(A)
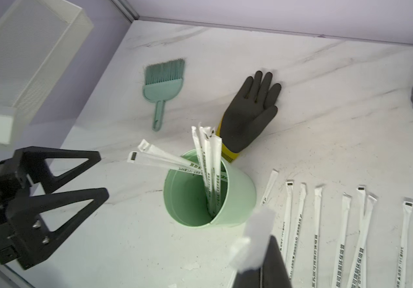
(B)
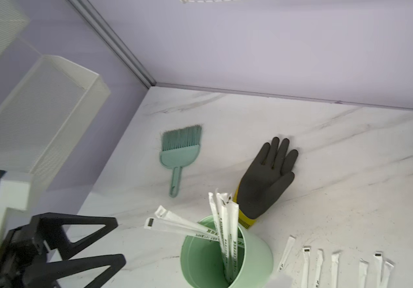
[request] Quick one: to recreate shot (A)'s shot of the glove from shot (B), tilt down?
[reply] yes
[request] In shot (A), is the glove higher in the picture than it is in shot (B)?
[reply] yes
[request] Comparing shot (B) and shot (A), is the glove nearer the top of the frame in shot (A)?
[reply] yes
